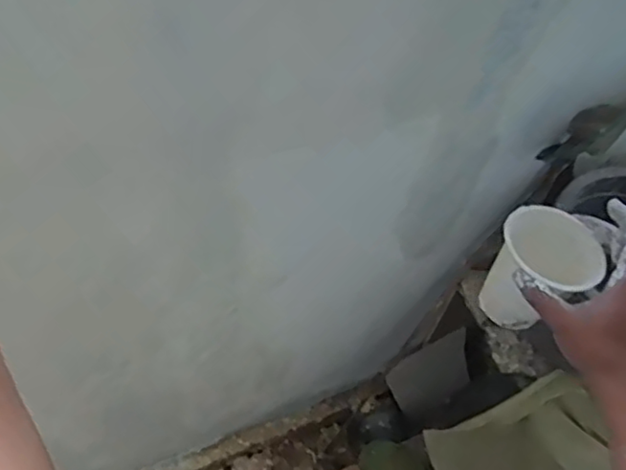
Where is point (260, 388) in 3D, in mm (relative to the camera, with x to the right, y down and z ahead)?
(-108, 316, 1277)

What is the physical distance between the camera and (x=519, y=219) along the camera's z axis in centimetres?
56.4

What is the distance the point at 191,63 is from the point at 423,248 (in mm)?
631

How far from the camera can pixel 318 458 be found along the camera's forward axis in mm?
1639

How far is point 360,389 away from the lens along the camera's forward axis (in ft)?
5.302

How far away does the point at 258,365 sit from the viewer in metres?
1.172

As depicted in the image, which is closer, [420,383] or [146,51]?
[146,51]

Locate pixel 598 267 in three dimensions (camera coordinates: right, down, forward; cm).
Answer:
(24.9, 2.8, 54.8)

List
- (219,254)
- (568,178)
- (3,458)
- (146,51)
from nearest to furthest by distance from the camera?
(3,458)
(146,51)
(219,254)
(568,178)

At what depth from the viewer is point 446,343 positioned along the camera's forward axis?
154.1 cm

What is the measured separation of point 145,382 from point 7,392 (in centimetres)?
68.3

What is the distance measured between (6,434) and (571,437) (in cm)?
93.4

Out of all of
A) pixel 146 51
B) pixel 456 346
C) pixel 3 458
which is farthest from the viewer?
pixel 456 346

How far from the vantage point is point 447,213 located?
95.9 cm

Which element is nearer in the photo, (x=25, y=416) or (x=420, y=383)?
(x=25, y=416)

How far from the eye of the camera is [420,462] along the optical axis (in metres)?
1.510

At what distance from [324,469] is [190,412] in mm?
554

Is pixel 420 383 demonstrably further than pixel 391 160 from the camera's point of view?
Yes

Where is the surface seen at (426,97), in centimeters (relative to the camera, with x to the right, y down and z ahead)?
(12.6, -15.4, 69.3)

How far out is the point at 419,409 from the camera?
1658 millimetres

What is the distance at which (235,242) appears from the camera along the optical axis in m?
0.793

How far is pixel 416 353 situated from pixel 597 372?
40.93 inches

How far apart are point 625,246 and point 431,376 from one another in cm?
114.2
